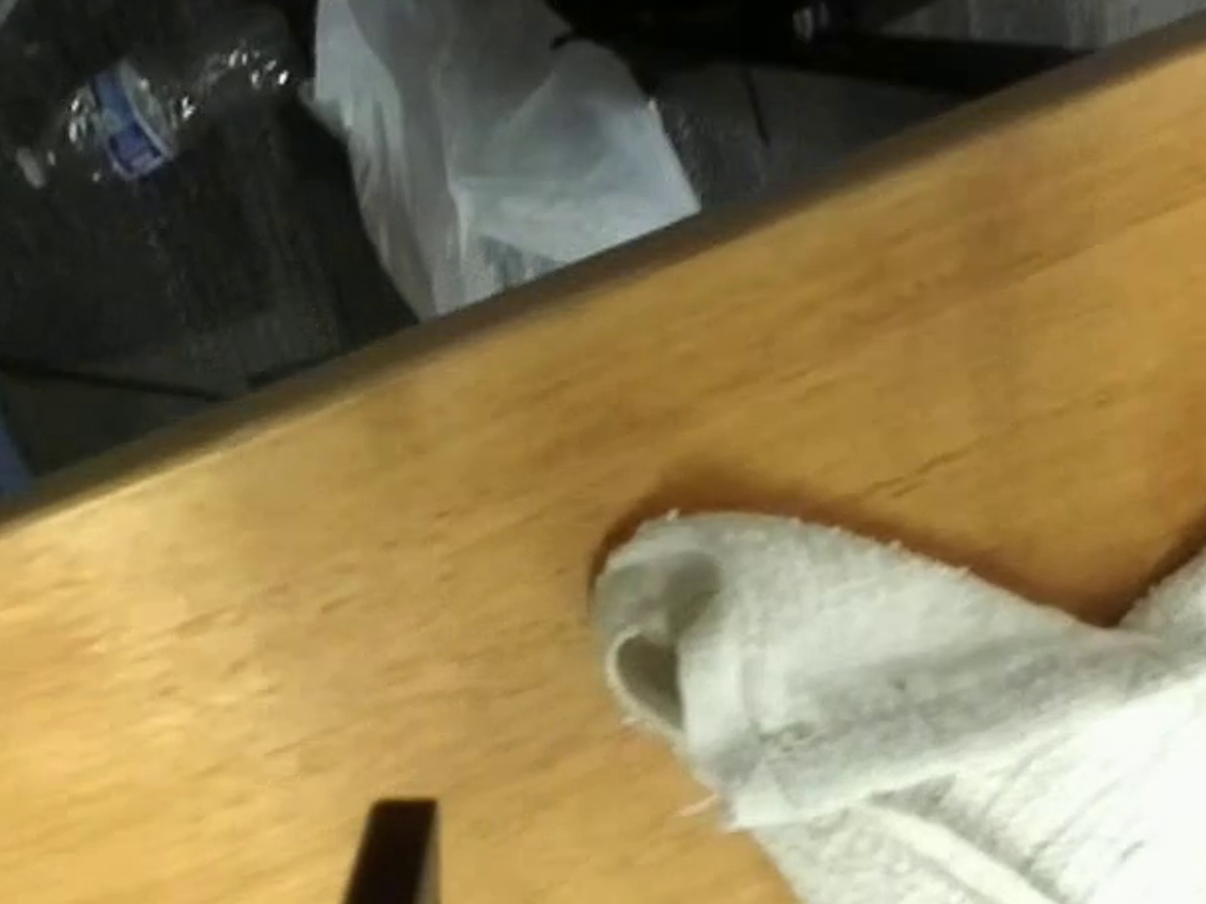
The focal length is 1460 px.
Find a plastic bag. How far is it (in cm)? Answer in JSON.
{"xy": [515, 161], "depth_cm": 93.4}
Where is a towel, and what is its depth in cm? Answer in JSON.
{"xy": [982, 763], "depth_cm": 26.1}
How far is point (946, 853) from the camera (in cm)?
25.3
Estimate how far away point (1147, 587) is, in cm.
26.5
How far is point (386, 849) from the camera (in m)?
0.142
